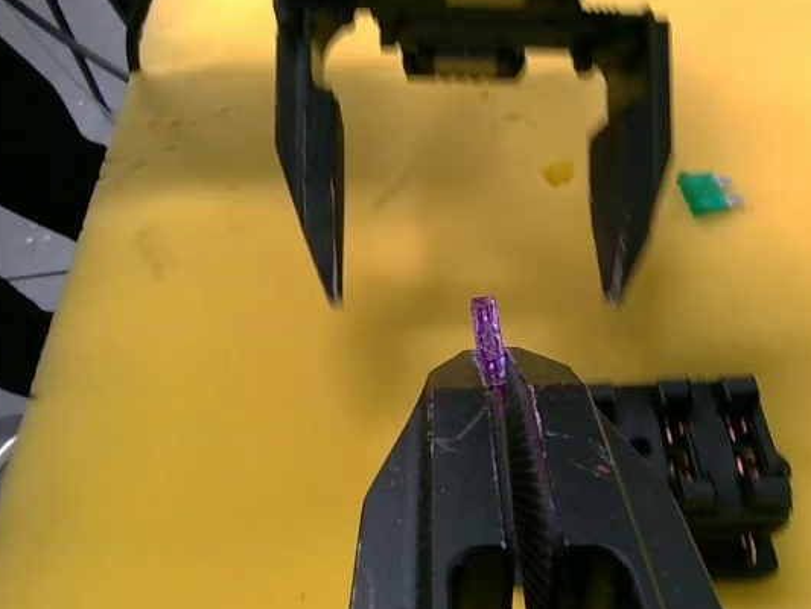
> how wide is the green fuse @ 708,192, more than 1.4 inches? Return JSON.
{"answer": false}
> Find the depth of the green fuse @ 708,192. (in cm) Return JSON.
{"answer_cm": 20.2}
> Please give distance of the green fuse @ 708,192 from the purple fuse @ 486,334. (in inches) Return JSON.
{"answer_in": 5.4}
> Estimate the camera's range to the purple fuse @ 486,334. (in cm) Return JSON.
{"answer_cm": 10.5}
